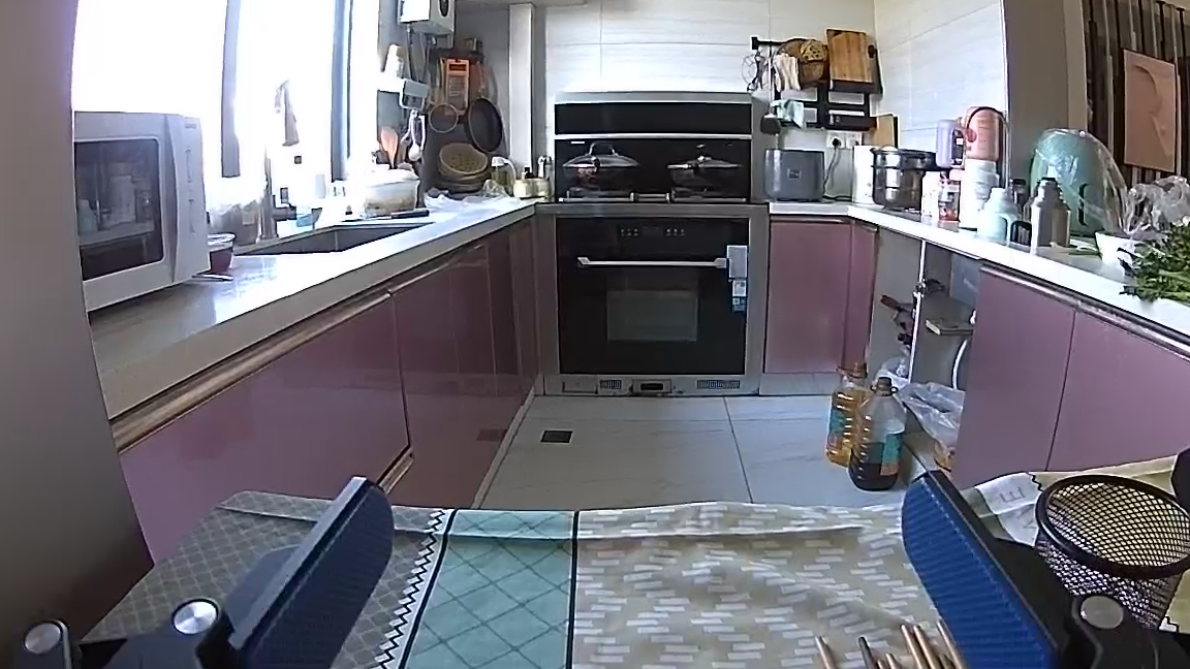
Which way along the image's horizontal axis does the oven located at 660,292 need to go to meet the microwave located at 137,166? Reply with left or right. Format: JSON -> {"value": "left"}
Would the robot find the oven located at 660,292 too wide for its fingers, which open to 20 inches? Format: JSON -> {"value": true}
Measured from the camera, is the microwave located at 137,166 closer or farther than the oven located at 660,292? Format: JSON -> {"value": "closer"}
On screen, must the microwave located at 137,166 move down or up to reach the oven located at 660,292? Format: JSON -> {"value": "down"}
